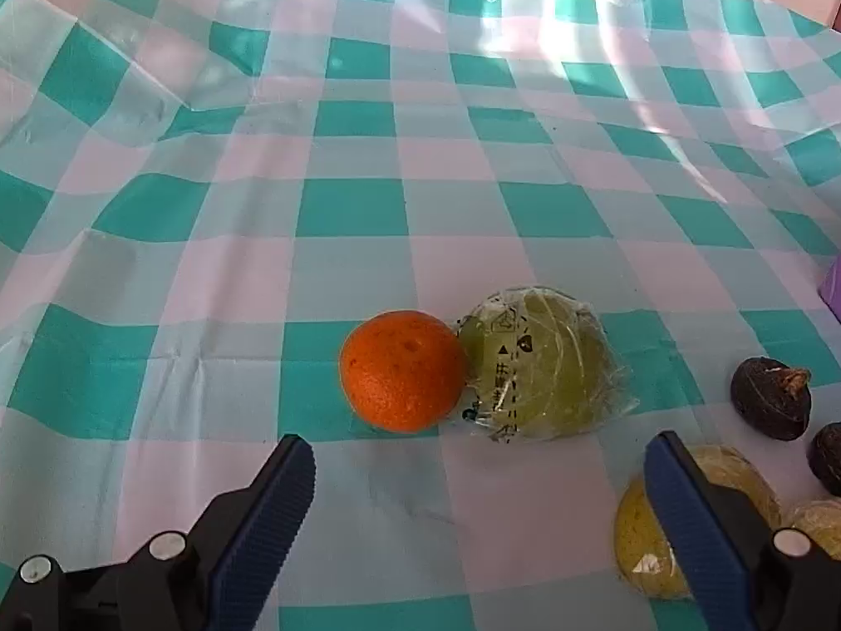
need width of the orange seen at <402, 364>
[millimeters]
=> It measures about 40 millimeters.
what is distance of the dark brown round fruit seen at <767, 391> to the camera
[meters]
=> Around 0.190 meters.
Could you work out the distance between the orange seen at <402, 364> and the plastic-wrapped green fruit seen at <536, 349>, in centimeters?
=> Best guess: 4.4 centimeters.
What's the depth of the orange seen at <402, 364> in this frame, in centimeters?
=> The camera is 15.6 centimeters from the orange seen at <402, 364>.
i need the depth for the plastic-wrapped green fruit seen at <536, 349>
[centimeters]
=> The camera is 16.8 centimeters from the plastic-wrapped green fruit seen at <536, 349>.
